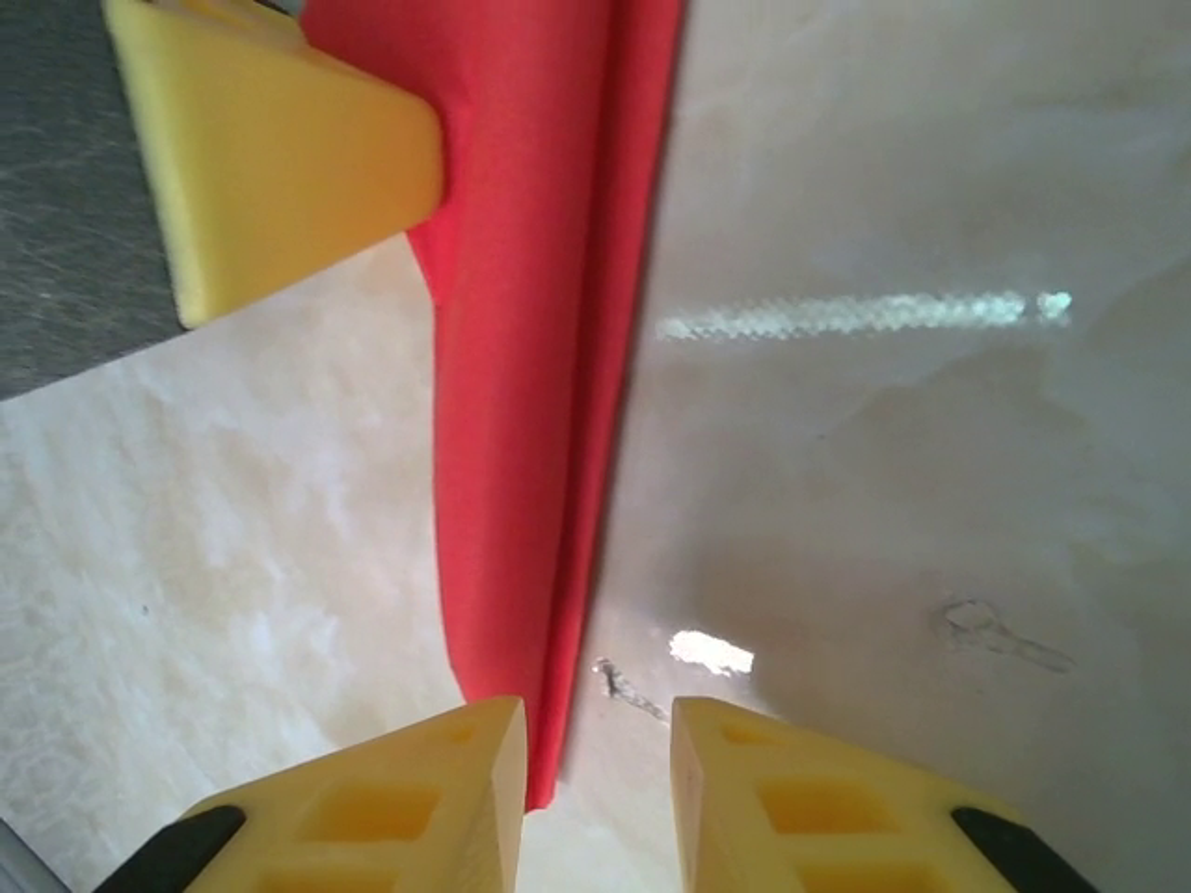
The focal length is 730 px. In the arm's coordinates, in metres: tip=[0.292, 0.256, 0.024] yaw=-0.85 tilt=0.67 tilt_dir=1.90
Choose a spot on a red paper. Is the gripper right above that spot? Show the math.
Red paper: pixel (548, 92)
Where the gripper would land: (664, 680)
Offset right in the picture: about -0.009 m
Offset up in the picture: about 0.077 m
Picture right, in the arm's axes = (cos(yaw), sin(yaw)) = (cos(-0.85), sin(-0.85)) = (0.660, -0.751)
Picture up, in the arm's axes = (-sin(yaw), cos(yaw)) = (0.751, 0.660)
Move = offset right * picture right + offset up * picture up = -0.009 * (0.660, -0.751) + 0.077 * (0.751, 0.660) = (0.052, 0.058) m
Target = tip + move = (0.292, 0.256) + (0.052, 0.058) = (0.344, 0.314) m
Length of the move = sqrt(0.052^2 + 0.058^2) = 0.078 m
Lined up (within 0.02 m)? 0.078 >= 0.02, so no
